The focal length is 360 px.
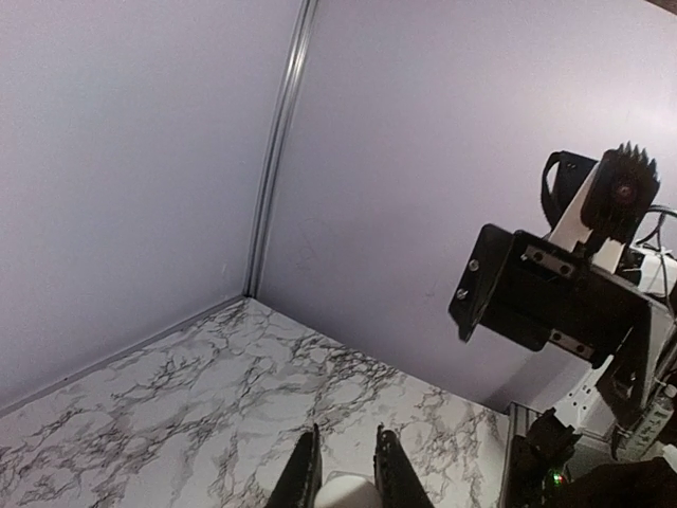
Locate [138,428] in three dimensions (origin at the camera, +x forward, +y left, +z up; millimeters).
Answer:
(447, 320, -258)

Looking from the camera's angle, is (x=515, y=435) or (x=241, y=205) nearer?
(x=515, y=435)

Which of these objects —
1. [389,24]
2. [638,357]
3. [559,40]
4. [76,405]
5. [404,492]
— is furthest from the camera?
[389,24]

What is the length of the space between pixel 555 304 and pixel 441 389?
23.09 inches

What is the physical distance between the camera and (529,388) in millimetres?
697

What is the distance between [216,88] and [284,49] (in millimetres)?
220

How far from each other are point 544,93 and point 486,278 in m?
0.589

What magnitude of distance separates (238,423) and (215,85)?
613 mm

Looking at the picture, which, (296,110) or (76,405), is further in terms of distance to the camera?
(296,110)

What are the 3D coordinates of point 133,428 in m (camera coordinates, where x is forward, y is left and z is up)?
(0.443, 0.326, -0.257)

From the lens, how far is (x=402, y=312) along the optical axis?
0.792m

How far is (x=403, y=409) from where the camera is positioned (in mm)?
646

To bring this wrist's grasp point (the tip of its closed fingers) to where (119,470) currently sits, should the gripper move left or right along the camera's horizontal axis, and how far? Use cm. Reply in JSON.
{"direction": "left", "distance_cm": 31.5}

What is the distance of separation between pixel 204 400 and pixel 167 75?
557 millimetres

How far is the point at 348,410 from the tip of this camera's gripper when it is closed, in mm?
566

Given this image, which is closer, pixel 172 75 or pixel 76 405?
pixel 76 405

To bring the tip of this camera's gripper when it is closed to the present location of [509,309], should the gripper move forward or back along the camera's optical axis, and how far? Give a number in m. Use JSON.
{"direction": "forward", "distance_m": 0.126}

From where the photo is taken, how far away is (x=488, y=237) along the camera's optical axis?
20.0cm

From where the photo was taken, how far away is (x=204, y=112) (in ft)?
1.996

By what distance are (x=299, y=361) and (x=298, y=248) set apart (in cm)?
28.6

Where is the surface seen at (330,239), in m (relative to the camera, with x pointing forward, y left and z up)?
(0.829, 0.035, 0.049)

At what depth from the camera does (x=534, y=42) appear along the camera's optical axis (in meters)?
0.536

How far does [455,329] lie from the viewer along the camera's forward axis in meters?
0.747

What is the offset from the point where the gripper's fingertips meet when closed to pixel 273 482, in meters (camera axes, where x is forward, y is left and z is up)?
(0.344, 0.104, -0.262)

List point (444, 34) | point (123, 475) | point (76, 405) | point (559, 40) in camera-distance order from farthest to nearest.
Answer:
point (444, 34) → point (559, 40) → point (76, 405) → point (123, 475)

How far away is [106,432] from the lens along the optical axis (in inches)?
16.36

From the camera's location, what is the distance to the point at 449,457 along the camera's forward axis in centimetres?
54.5
